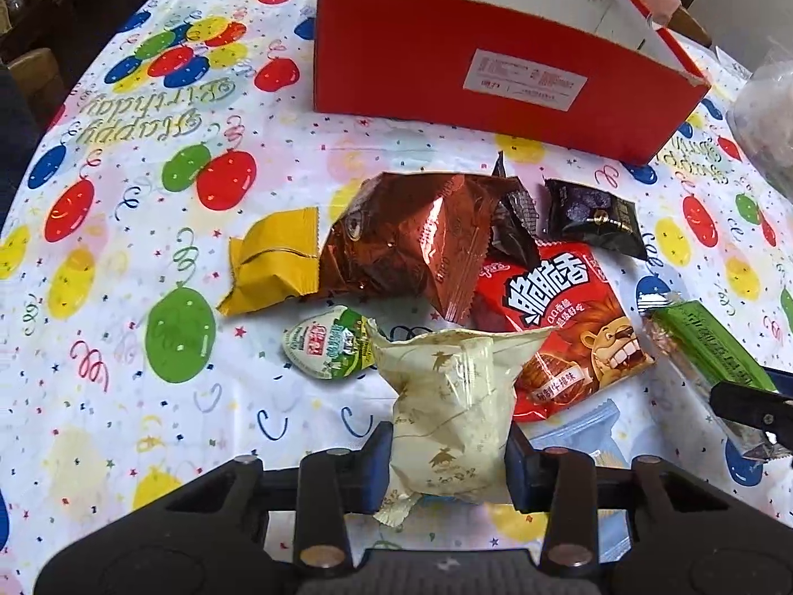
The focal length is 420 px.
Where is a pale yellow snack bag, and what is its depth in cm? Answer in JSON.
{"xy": [452, 378], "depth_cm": 13.2}
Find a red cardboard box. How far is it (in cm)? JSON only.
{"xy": [537, 47], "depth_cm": 21.9}
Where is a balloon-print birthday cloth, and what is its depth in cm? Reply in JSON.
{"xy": [192, 131], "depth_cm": 23.9}
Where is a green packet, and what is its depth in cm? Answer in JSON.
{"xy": [331, 345], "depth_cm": 19.4}
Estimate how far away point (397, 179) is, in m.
0.192
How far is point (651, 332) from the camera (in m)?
0.230
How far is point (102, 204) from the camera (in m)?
0.203
